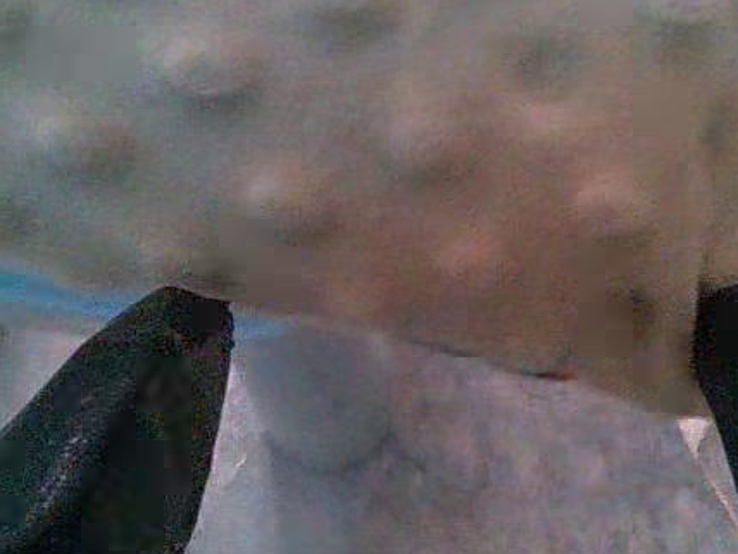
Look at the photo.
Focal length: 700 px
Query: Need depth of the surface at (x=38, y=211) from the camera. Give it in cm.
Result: 8.4 centimetres
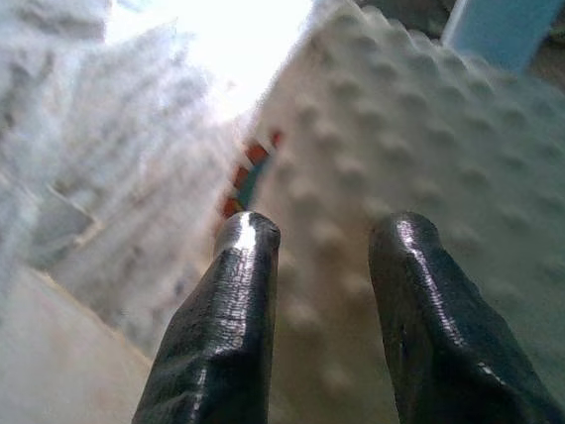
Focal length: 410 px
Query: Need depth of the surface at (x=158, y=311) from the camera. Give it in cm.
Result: 53.4 centimetres
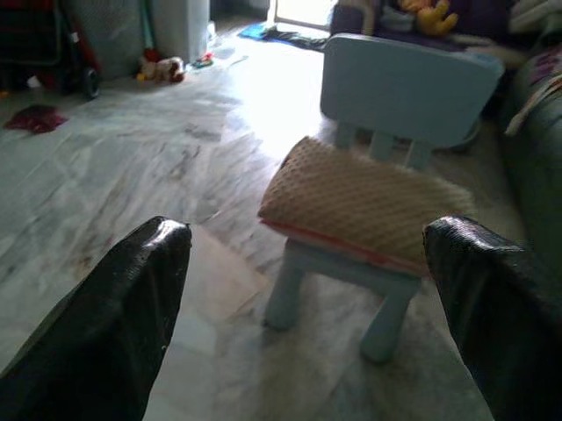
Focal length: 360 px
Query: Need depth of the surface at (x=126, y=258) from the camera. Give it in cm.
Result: 7.3 centimetres
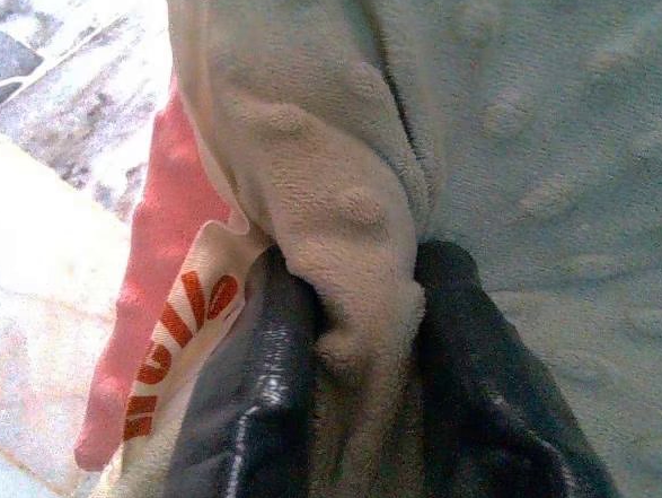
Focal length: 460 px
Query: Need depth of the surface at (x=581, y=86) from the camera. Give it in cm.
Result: 8.3 centimetres
